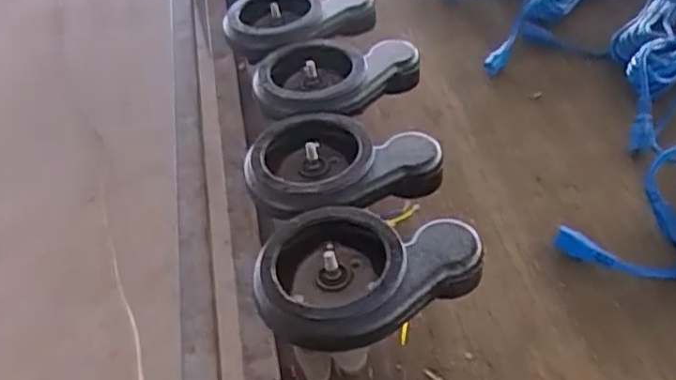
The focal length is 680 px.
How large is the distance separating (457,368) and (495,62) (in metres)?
0.53

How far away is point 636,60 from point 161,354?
1.36m

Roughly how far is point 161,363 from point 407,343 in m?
1.25

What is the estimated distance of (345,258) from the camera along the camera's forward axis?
0.55m

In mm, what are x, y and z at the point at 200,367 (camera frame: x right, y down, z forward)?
(-135, 174, 667)

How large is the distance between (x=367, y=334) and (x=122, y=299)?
1324mm

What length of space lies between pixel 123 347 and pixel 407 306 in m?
1.25

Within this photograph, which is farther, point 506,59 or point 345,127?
point 506,59

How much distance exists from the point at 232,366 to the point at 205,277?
2.961 ft

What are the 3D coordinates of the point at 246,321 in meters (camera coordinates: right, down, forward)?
(-0.092, 0.132, 0.684)

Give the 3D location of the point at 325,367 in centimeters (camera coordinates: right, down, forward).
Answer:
(-1.2, 17.4, 66.6)

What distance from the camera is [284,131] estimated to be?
0.65m

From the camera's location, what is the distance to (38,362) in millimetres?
1667

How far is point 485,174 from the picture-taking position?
0.84 m

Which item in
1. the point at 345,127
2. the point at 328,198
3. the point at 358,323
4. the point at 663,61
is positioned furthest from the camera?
the point at 663,61

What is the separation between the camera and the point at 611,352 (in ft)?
2.08

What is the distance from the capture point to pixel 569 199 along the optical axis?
769 millimetres

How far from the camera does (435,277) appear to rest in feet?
1.64

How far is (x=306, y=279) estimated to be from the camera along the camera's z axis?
1.788 feet

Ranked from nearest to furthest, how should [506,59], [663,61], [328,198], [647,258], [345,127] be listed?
1. [328,198]
2. [345,127]
3. [647,258]
4. [663,61]
5. [506,59]

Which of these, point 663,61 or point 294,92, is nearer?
point 294,92

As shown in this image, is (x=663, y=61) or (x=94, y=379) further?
(x=94, y=379)

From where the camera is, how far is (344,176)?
22.90 inches
